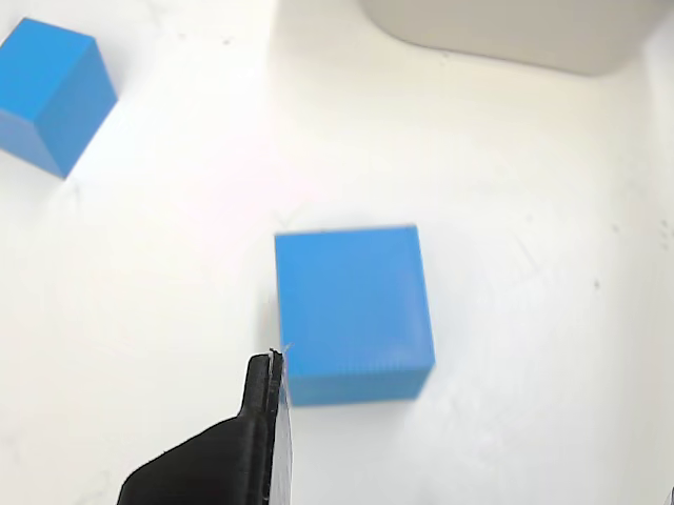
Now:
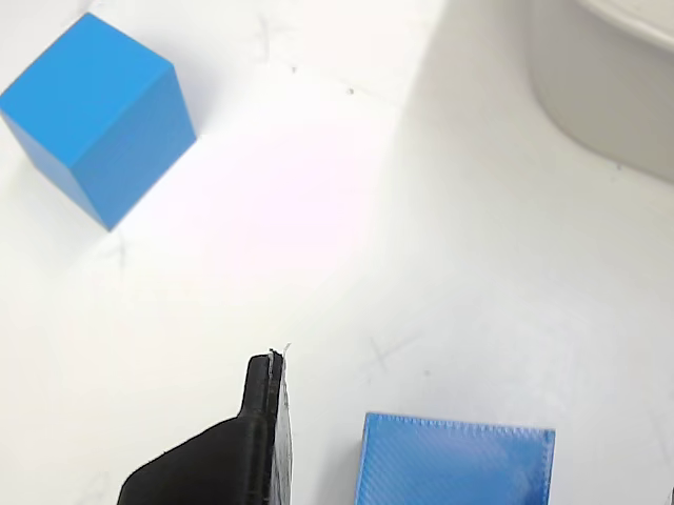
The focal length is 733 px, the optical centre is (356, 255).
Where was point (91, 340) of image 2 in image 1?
[63, 258]
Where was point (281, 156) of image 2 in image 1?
[183, 98]
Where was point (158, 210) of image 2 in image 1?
[98, 156]
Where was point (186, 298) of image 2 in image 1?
[130, 211]
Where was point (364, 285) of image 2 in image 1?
[261, 173]
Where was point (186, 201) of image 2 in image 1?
[118, 144]
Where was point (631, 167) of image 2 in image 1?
[456, 52]
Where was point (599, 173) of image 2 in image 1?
[430, 61]
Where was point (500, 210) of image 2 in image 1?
[355, 102]
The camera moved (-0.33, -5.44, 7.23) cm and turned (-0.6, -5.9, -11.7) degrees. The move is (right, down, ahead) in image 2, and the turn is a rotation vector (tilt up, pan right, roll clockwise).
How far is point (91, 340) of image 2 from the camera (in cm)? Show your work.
Same point in image 1: (63, 258)
Lens distortion: too large to triangulate
Depth by eye: about 23.6 cm
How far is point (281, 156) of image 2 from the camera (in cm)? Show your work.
Same point in image 1: (183, 98)
Lens distortion: too large to triangulate
Depth by eye: about 26.7 cm
